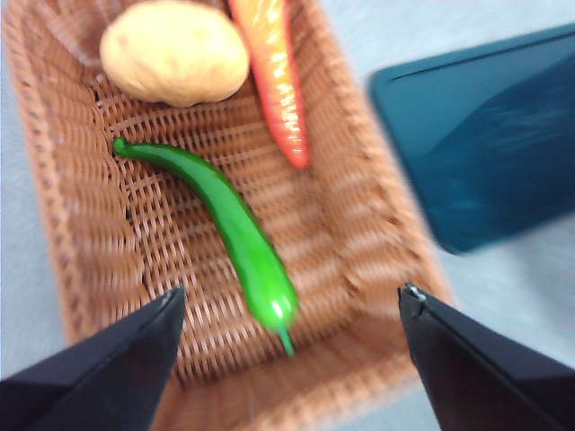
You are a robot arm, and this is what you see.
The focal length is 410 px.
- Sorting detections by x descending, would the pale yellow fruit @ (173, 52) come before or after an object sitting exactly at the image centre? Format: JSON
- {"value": "after"}
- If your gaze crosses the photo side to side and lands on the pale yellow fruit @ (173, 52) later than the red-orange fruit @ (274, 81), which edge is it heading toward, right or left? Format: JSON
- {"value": "left"}
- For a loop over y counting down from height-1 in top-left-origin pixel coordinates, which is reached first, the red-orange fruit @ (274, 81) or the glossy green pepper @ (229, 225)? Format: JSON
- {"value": "the glossy green pepper"}
